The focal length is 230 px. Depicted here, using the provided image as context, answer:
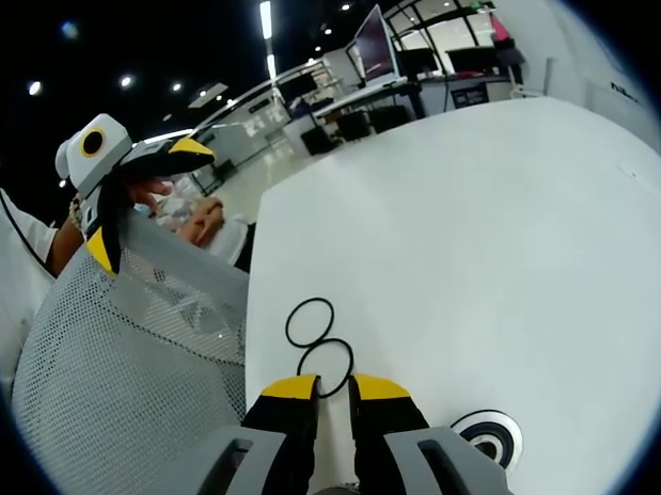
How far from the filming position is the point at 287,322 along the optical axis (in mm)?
175

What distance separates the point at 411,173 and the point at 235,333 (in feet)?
0.950

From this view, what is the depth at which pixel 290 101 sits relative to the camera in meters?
3.178

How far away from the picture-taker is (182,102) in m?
2.968

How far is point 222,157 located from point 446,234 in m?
6.042

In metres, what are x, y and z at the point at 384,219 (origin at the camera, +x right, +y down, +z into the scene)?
(0.055, -0.029, 0.224)

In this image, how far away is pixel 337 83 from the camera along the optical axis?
3.395 meters

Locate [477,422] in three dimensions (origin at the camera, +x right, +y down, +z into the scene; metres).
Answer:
(0.063, 0.073, 0.058)

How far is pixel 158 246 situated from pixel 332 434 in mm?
242

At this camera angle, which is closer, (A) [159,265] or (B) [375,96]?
(A) [159,265]

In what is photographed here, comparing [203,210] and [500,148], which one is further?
[203,210]

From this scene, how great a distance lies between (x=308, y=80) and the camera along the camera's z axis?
110.53 inches

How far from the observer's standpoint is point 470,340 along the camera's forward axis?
10.4cm

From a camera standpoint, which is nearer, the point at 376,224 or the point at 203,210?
the point at 376,224

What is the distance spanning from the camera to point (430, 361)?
4.21 inches

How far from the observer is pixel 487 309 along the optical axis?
111 mm

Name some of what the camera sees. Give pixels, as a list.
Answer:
- monitor (373,40)

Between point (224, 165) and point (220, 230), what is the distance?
16.369 feet
